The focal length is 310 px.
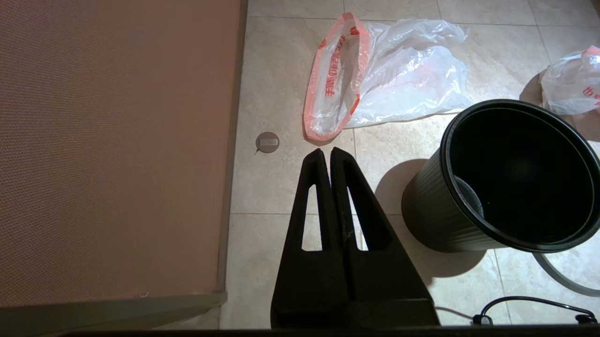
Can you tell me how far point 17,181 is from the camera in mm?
197

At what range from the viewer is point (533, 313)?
662 millimetres

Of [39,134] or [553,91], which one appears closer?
[39,134]

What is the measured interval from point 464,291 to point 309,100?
0.591 metres

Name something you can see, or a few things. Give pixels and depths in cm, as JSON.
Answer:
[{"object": "bin", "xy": [508, 175], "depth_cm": 61.9}]

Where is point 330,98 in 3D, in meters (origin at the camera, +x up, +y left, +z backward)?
(0.199, -0.083, -0.831)

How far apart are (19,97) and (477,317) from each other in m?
0.807

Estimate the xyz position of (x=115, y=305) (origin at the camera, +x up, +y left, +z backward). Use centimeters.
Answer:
(-13.1, 18.0, -29.3)

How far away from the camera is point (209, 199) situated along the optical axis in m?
0.561

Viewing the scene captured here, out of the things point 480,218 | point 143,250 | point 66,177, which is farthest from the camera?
point 480,218

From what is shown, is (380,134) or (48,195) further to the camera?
(380,134)

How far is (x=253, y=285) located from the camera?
2.086 ft

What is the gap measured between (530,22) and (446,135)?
84.7 centimetres

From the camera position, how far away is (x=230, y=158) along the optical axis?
710mm

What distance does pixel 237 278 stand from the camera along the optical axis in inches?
25.13

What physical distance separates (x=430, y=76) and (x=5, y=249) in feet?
2.946

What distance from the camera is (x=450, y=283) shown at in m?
0.681

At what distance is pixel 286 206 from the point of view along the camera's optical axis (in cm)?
71.5
